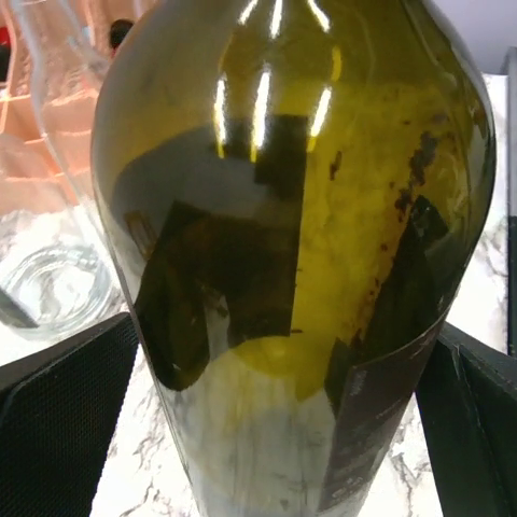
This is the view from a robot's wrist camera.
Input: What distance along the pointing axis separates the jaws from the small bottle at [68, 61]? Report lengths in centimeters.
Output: About 16.0 cm
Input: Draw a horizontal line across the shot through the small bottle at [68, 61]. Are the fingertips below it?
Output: Yes
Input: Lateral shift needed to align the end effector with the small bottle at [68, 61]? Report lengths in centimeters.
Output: 11.1 cm to the left
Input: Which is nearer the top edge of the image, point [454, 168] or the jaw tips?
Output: Point [454, 168]
